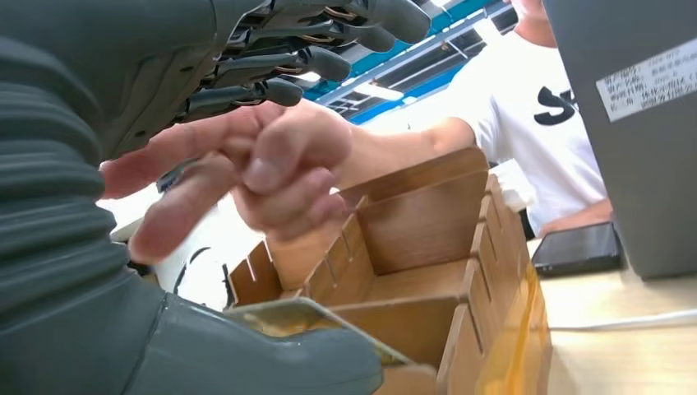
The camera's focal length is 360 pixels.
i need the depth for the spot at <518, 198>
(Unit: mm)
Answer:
175
